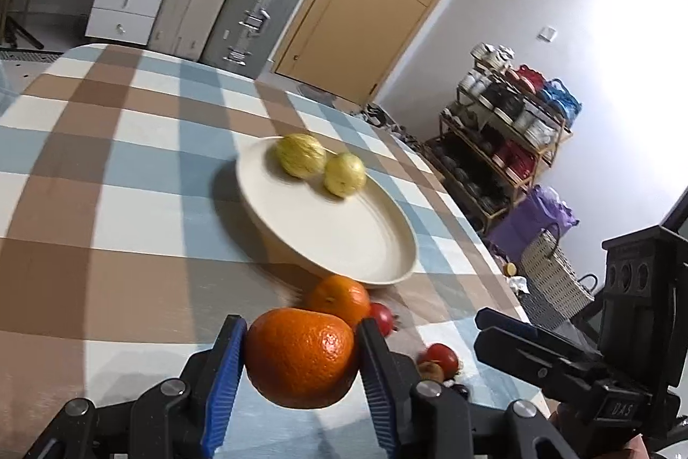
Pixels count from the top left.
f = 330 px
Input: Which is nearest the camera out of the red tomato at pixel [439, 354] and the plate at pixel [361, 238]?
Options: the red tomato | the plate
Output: the red tomato
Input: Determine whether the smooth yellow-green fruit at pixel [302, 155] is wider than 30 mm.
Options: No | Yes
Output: Yes
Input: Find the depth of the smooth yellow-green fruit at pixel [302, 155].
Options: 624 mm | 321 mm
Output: 321 mm
